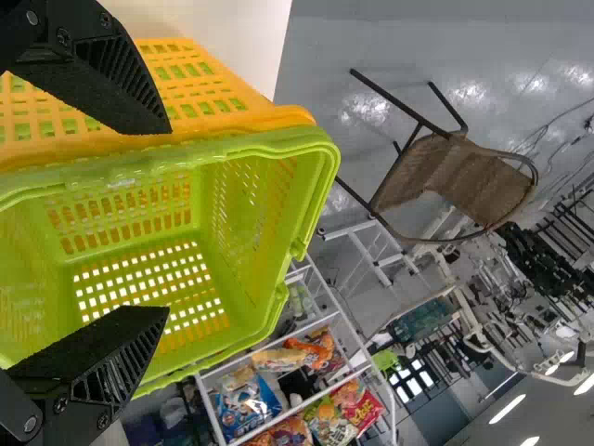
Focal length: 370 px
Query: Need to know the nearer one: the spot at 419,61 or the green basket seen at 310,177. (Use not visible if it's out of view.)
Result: green basket seen at 310,177
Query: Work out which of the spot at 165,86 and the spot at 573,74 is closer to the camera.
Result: spot at 165,86
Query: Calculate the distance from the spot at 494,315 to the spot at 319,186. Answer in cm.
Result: 407.2
